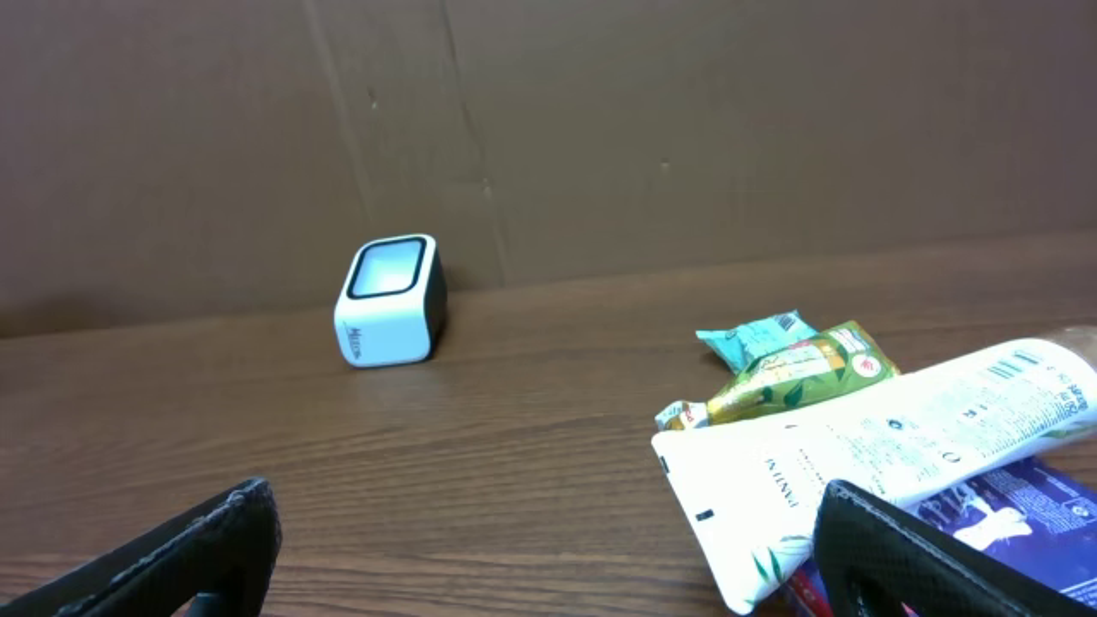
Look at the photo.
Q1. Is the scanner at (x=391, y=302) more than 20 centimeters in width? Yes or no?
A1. No

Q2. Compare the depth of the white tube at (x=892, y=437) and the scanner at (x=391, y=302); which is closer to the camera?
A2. The white tube

